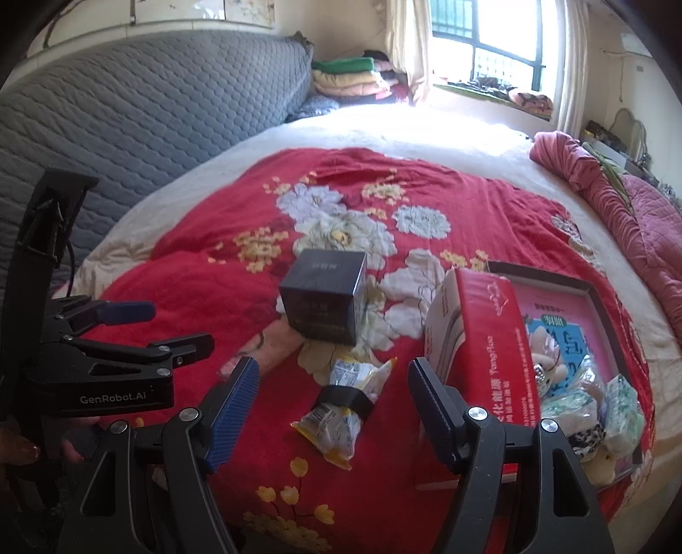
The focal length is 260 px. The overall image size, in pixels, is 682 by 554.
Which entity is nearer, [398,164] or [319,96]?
[398,164]

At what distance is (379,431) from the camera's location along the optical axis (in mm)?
203

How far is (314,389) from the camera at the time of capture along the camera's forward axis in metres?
0.239

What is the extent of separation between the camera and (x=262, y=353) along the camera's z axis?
0.248m

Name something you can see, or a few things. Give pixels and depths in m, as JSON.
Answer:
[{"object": "tissue box", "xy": [486, 341], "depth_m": 0.166}, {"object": "yellow packet", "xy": [341, 409], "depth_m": 0.193}]

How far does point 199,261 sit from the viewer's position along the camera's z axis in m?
0.365

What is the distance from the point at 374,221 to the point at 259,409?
332 millimetres

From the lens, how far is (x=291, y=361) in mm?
261

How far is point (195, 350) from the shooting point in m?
0.146

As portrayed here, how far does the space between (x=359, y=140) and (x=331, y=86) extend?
111.6 centimetres

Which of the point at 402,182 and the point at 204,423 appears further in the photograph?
the point at 402,182

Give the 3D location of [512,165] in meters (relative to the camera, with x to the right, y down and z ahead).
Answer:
(0.623, -0.446, 0.699)

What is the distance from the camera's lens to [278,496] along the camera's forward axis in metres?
0.164

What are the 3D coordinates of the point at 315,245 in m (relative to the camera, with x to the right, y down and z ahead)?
(-0.030, -0.068, 0.382)

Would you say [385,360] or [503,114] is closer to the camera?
[385,360]

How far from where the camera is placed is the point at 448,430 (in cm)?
7.2

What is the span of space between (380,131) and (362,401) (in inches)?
39.13

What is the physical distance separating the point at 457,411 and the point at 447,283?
0.158 m
